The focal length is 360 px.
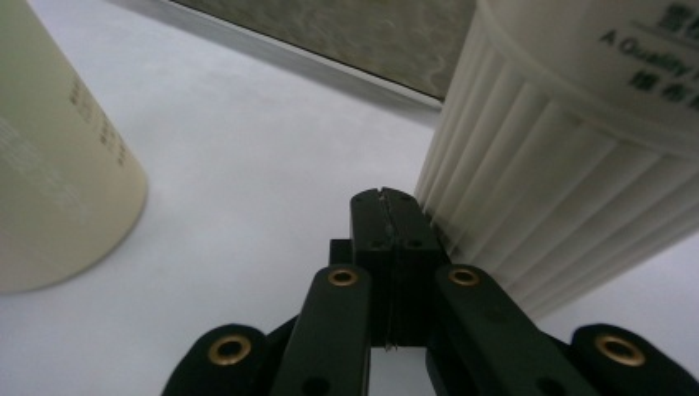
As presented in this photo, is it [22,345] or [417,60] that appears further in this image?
[417,60]

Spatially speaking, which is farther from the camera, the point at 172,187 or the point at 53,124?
the point at 172,187

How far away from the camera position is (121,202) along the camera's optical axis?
0.477 ft

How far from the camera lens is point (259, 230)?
0.525ft

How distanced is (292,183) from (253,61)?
0.328 feet

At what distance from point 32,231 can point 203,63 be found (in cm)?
14.3

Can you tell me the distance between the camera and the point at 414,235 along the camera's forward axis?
0.284 feet

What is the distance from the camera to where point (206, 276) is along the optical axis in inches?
5.80

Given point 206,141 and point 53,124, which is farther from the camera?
point 206,141

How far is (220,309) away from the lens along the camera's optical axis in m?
0.140

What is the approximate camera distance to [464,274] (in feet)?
0.245

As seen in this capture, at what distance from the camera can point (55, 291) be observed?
0.141 meters

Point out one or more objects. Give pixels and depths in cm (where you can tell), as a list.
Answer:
- green bottle [58,155]: 11.3 cm
- cream bottle [576,165]

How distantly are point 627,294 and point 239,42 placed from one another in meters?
0.255

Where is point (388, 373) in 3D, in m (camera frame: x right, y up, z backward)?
(0.015, -0.064, -0.130)

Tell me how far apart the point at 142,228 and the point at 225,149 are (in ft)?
0.180

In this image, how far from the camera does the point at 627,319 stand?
0.477ft

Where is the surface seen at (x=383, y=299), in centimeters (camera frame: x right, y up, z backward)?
(0.8, -2.3, -8.3)
